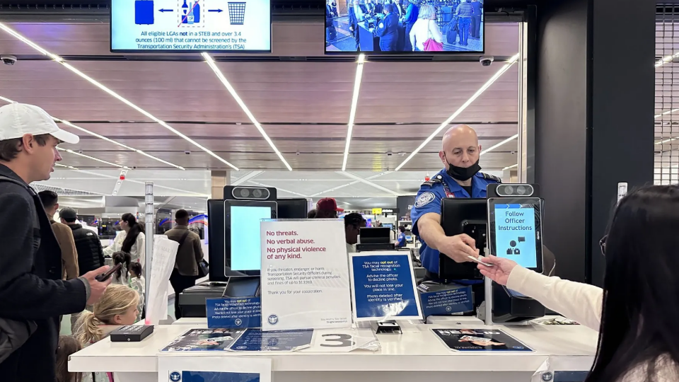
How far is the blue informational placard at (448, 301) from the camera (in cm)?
169.7
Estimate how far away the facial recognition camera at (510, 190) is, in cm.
166.0
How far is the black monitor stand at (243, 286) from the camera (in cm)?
168.1
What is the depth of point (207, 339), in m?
1.391
